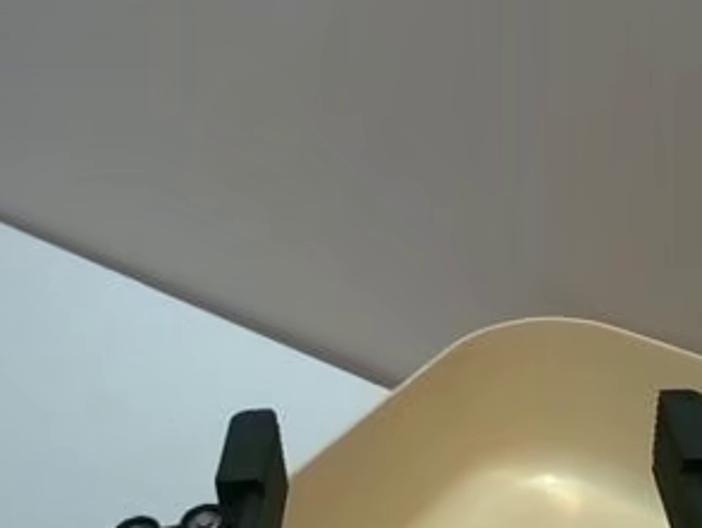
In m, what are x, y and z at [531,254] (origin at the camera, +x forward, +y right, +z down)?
(0.393, 0.077, -0.004)

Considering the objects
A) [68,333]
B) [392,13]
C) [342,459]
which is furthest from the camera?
[68,333]

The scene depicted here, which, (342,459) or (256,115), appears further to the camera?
(256,115)

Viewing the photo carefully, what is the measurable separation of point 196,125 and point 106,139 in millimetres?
80

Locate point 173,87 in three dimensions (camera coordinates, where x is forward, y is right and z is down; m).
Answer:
(0.486, -0.089, -0.090)

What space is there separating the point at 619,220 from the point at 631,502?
4.84 inches

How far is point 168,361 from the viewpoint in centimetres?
52.3

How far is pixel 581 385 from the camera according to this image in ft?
1.26

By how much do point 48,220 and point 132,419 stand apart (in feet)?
0.62

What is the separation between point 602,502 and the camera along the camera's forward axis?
39.6cm

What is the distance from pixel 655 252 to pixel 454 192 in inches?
3.60

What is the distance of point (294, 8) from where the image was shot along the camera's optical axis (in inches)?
16.15

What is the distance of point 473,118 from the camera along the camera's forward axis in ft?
1.24

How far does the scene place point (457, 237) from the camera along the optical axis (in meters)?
0.41

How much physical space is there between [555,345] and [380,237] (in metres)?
0.10

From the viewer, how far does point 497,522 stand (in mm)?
399

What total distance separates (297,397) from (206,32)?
0.614 ft

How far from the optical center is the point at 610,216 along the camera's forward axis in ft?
1.18

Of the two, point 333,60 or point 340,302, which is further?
point 340,302

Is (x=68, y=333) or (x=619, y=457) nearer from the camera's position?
(x=619, y=457)

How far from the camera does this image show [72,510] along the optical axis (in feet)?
1.46

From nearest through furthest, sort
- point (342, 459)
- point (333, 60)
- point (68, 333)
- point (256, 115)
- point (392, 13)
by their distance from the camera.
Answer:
point (342, 459) → point (392, 13) → point (333, 60) → point (256, 115) → point (68, 333)

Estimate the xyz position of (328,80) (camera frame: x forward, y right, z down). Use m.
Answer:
(0.418, -0.010, -0.082)
